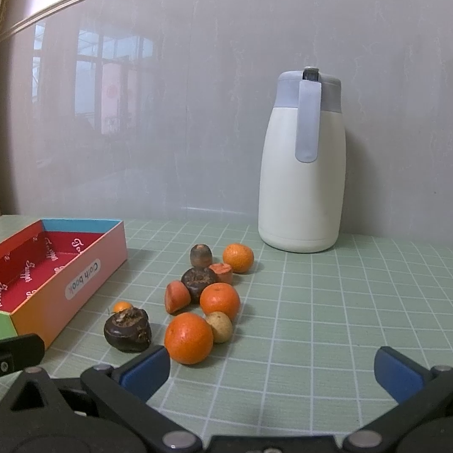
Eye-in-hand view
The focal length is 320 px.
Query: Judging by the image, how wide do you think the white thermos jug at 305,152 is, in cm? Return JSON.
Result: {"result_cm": 12.1}
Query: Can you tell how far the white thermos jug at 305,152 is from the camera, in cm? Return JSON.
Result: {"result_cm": 36.1}
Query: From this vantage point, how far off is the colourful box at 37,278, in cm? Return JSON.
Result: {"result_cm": 35.4}
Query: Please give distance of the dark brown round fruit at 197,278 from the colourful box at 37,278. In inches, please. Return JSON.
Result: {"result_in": 9.8}
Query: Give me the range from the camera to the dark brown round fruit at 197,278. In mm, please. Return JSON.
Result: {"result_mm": 342}
